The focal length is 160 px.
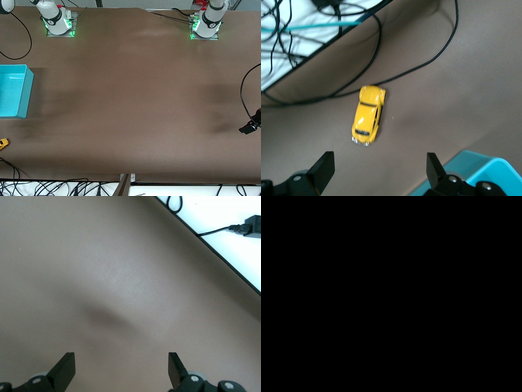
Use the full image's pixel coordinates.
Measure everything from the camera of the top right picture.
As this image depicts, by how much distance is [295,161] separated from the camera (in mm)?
309

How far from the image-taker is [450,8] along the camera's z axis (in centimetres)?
33.2

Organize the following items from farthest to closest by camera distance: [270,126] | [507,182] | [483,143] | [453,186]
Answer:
[270,126] → [483,143] → [507,182] → [453,186]

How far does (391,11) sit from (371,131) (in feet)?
0.835

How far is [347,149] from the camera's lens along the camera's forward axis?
308 mm

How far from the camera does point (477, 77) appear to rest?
0.312 metres

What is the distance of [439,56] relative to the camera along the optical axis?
0.323 metres

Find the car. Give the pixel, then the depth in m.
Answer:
(367, 115), 0.283 m

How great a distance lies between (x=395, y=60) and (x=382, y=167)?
0.704 ft

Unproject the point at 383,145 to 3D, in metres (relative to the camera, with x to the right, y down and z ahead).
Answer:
(-0.018, 0.091, 0.306)

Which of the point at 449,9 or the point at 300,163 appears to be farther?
the point at 449,9

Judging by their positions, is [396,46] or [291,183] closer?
[291,183]

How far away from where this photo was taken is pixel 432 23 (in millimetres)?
330

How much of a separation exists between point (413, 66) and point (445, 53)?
71 millimetres

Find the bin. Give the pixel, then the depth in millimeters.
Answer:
[477, 167], 211 millimeters

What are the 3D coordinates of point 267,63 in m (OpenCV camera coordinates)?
(-0.272, -0.077, 0.339)

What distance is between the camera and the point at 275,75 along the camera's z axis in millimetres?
338

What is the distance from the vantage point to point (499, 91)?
307mm
